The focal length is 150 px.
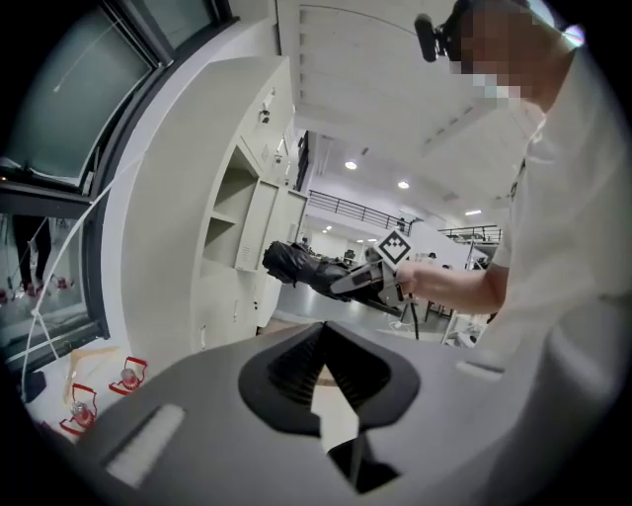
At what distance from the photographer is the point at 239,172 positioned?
0.607 meters

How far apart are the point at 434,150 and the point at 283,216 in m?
2.297

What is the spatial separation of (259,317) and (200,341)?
88.9 centimetres

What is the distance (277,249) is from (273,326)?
143.1 cm

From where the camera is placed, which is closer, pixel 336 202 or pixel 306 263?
pixel 306 263

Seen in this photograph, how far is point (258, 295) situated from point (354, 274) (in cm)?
96.0

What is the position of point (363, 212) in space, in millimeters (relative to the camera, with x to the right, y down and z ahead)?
(2029, -1710, 6219)

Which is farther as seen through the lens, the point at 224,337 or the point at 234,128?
the point at 224,337

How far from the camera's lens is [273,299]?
1.472m

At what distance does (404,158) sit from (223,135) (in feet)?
7.967

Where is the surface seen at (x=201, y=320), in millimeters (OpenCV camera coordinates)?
(-384, 229, 397)

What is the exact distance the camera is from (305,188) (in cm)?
576.7

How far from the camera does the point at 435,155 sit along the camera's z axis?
1557mm

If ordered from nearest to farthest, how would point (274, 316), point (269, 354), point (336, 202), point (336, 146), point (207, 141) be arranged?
point (269, 354), point (207, 141), point (274, 316), point (336, 146), point (336, 202)

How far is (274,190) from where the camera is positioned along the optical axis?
0.638 m

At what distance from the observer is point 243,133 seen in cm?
36.5

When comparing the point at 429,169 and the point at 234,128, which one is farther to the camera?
the point at 429,169

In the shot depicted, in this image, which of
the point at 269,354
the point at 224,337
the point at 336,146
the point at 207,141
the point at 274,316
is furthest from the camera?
the point at 336,146

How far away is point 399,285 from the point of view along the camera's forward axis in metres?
0.284

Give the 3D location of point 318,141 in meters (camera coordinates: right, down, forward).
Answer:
(0.041, -3.938, 4.602)

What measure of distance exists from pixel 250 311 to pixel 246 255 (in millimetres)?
530

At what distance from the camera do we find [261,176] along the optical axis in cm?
60.4

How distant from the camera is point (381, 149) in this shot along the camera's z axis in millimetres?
1799
